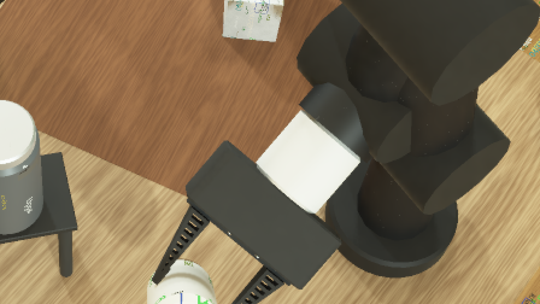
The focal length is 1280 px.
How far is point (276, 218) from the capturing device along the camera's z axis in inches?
45.42

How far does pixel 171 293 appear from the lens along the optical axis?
112.0 centimetres

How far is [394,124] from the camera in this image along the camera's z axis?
43.70 inches

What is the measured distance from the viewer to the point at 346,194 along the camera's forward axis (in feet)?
4.561

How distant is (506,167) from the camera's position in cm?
147.5

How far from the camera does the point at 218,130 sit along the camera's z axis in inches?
57.09

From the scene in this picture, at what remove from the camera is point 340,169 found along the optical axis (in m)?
1.153

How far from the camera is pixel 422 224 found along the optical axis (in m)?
1.354
